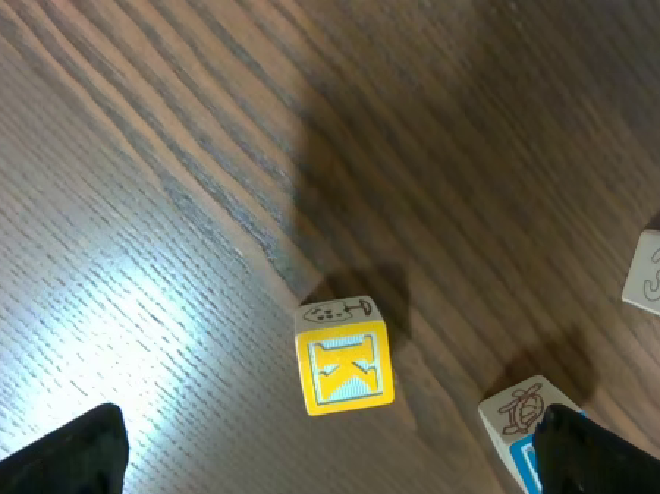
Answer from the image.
**Question:** From the camera's view, compared with the white cube at 511,411, is the wooden cube at 342,342 right or left?
**Answer:** left

**Question:** Does pushing the gripper 20 cm ahead make its fingertips undershoot the white cube at 511,411?
**Answer:** no

